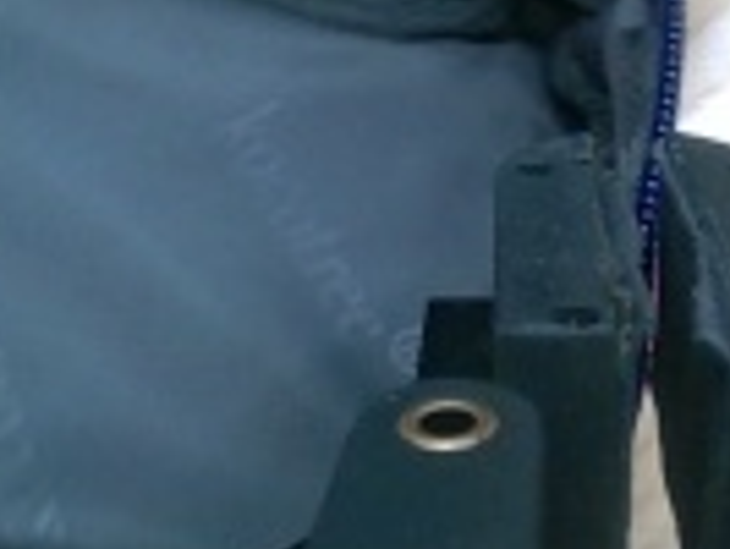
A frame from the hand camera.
camera-to-spot at (392, 134) distance: 16.7 cm
estimated depth of the blue zipper at (661, 63): 15.0 cm
the spot at (595, 216) vs the spot at (68, 343) farther: the spot at (68, 343)
the spot at (705, 321) depth (from camera): 8.3 cm
the spot at (8, 491) depth value: 13.0 cm
